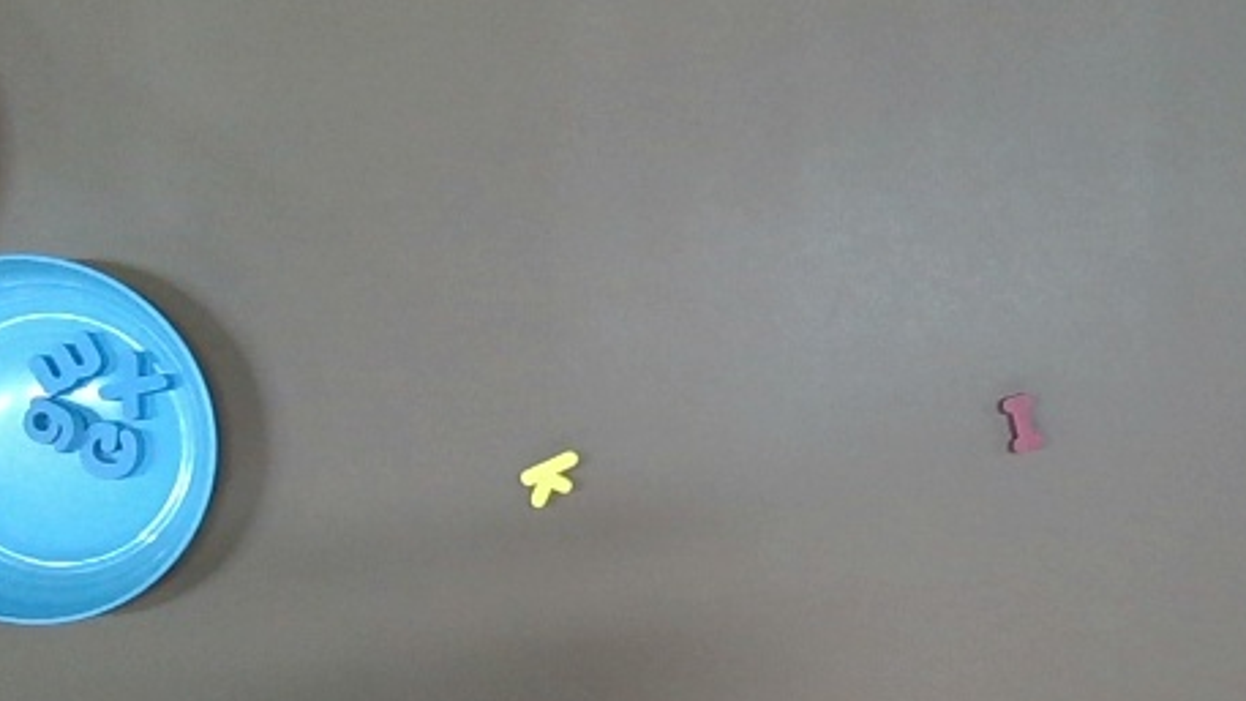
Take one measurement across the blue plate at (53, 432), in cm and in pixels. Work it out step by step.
Actual size ≈ 19.4 cm
Edge pixels: (51, 260), (51, 623)
Size in pixels = 623 − 260 = 363 px
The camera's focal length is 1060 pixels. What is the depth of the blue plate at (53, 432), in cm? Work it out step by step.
Depth = focal length × actual size / size in pixels = 1060 × 19.4 / 363 = 56.7 cm
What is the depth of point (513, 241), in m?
0.580
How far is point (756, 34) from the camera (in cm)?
57.4
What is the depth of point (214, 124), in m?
0.569
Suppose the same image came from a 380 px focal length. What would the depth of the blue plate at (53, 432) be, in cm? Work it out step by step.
Depth = focal length × actual size / size in pixels = 380 × 19.4 / 363 = 20.3 cm
